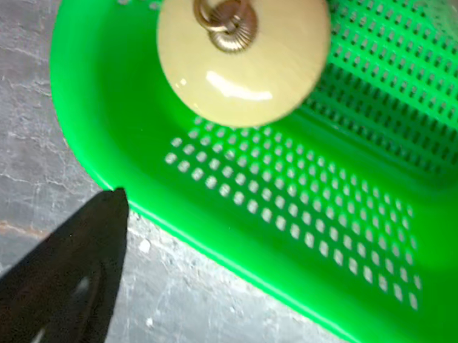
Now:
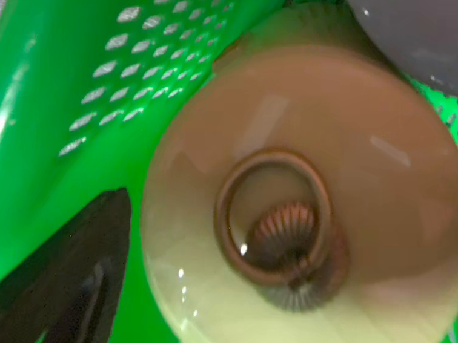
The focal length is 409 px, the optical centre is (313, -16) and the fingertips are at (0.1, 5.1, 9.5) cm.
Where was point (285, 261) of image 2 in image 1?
[225, 21]
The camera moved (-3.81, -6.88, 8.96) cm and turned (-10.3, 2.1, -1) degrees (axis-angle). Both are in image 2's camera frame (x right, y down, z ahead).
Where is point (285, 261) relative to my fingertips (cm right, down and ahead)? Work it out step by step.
Match in image 1: (225, 21)
Lens distortion: small
With the camera's turn undone = (225, 21) rotated by (10.3, -2.1, 1) degrees = (209, -54)
Disparity in y = -54 - 261 = -315 px
Pixels from centre = -54 - (-16) = -38 px
Depth = (focal length * move down - pixels from centre * move ahead) / disparity = (409 * (-6.88) - (-38) * 8.96) / (-315) = (-2813.92 - (-340.48)) / (-315) = -2473.44 / (-315) = 7.9 cm
Right of the camera: about -0.5 cm
Down from the camera: about 5.0 cm
From the fingertips = (right, down, depth) - fingertips = (-0.5, 5.0, 7.9) - (0.1, 5.1, 9.5) = (-0.6, -0.1, -1.6) cm
Between the fingers? yes
